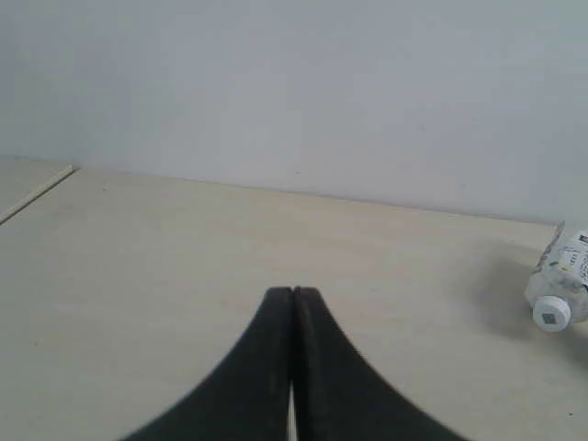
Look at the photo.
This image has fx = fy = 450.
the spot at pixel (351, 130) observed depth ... 63 centimeters
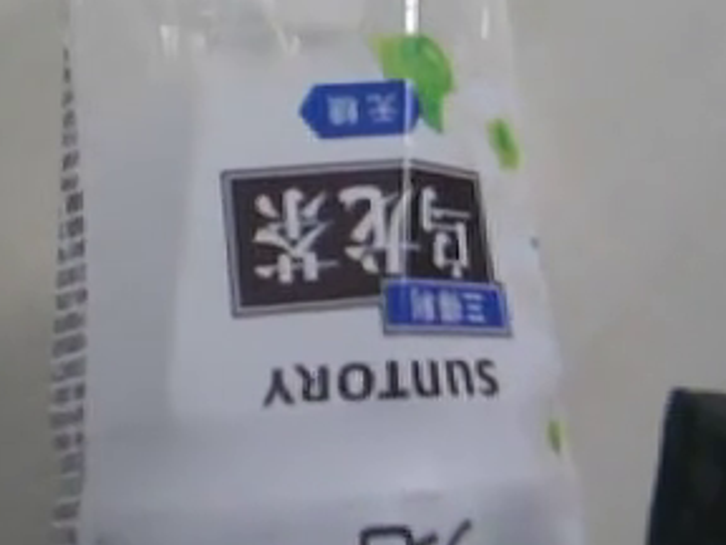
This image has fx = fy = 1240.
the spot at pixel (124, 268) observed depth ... 14 centimeters
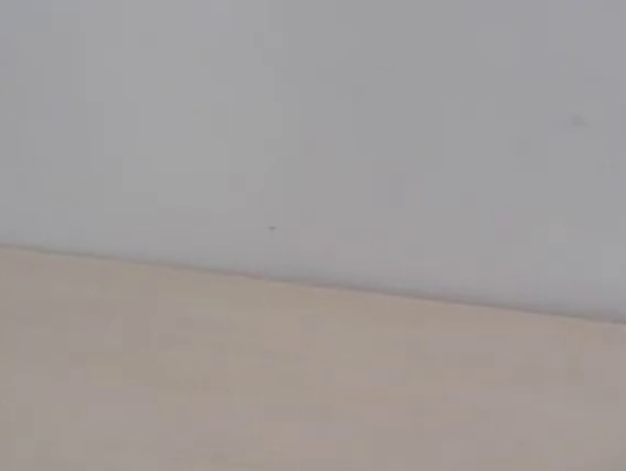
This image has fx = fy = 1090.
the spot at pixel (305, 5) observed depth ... 61 centimeters
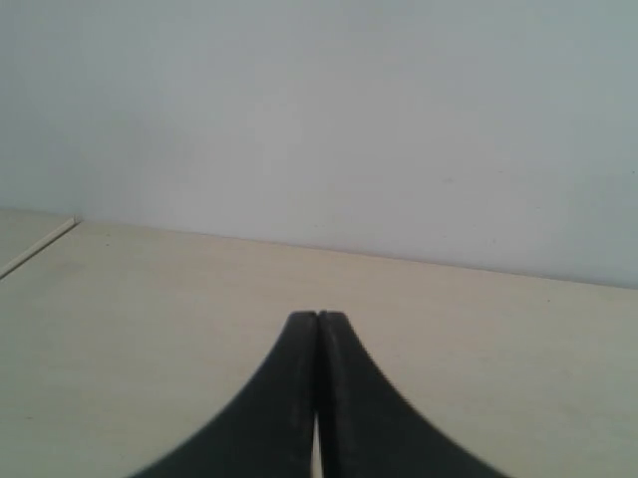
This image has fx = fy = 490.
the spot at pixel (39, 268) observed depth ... 59 centimeters
